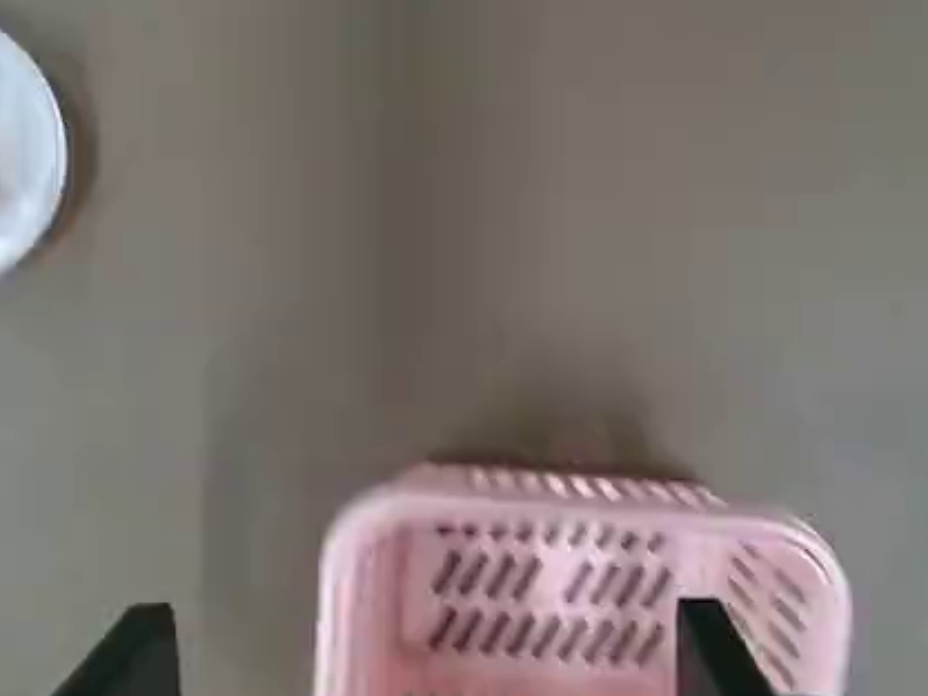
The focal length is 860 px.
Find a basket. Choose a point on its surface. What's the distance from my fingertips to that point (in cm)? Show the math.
Where the fingertips would meet: pixel (434, 605), depth ≈ 15.6 cm
Basket: pixel (495, 634), depth ≈ 60.0 cm
Forward = object depth − fingertip depth = 60.0 − 15.6 = 44.4 cm
Right of the fingertips ≈ 1.8 cm
Down from the fingertips ≈ 17.6 cm
Distance = √(forward² + right² + down²) = √(44.4² + 1.8² + 17.6²) = 47.8 cm
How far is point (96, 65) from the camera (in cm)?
57.0
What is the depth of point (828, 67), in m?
0.568
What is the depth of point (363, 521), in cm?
44.1
